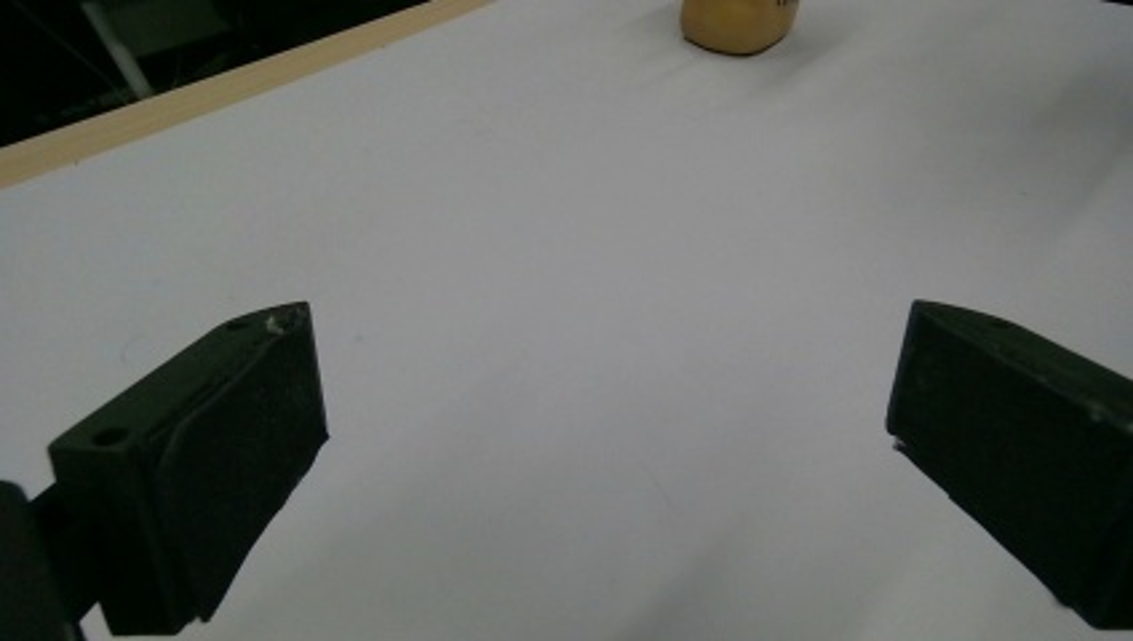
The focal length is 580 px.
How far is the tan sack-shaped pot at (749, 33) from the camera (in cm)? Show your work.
Real size ≈ 6.9 cm
Edges: (682, 28), (789, 28)
Apparent size = 789 − 682 = 107 px
Depth = focal length × real size ÷ apparent size = 580 × 6.9 ÷ 107 = 37.4 cm
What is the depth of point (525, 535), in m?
0.172
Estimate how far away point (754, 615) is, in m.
0.156
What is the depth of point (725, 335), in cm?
22.2
